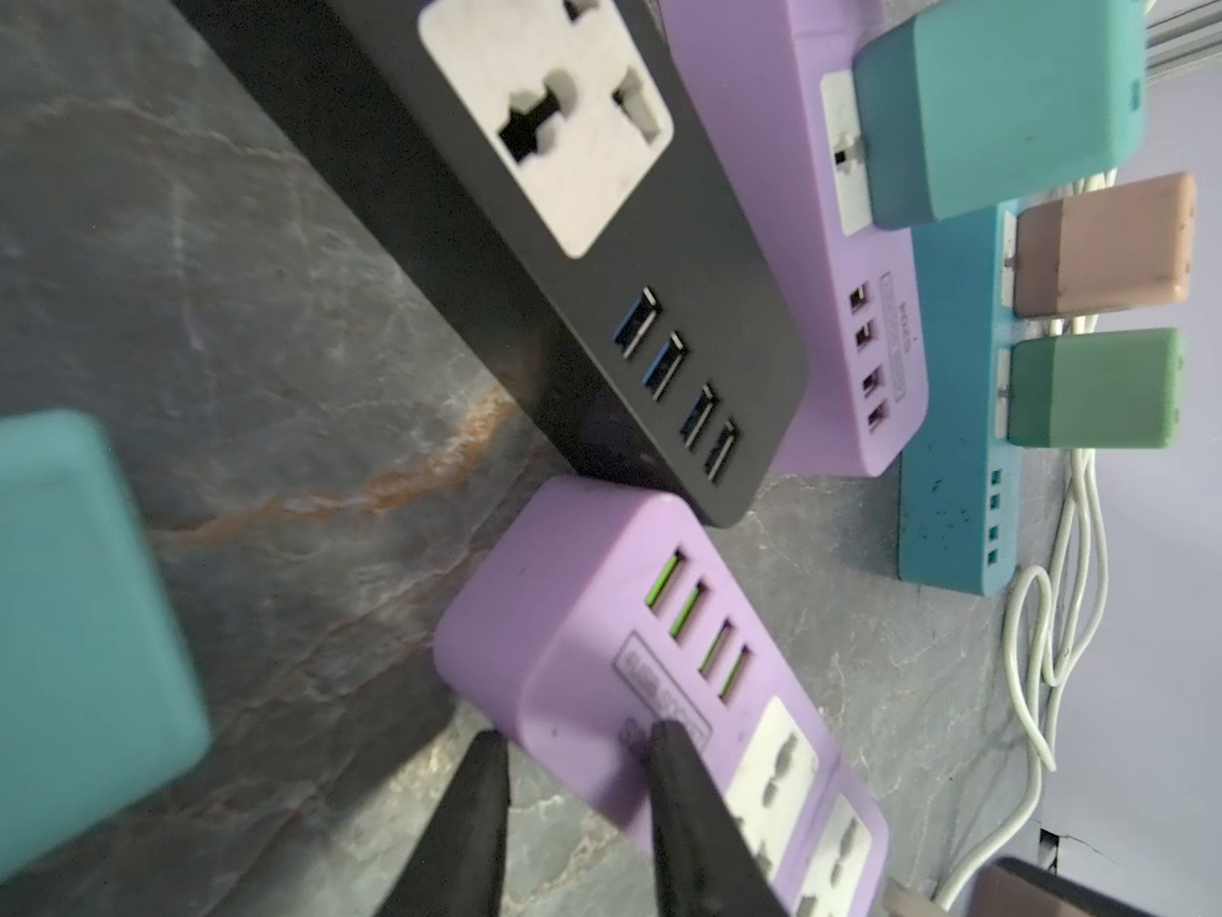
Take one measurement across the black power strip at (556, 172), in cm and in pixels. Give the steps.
Actual size ≈ 5.6 cm
Edge pixels: (422, 289), (674, 70)
Size in the image = sqrt((674 - 422)^2 + (289 - 70)^2) = 334 px
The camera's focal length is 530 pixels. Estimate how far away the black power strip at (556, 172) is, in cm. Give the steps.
Distance from the camera = focal length * actual size / size in the image = 530 * 5.6 / 334 = 8.9 cm
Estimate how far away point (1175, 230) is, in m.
0.18
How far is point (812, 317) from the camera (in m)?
0.14
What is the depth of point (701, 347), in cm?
9.9
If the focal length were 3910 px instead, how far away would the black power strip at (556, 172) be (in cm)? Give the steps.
Distance from the camera = focal length * actual size / size in the image = 3910 * 5.6 / 334 = 65.6 cm
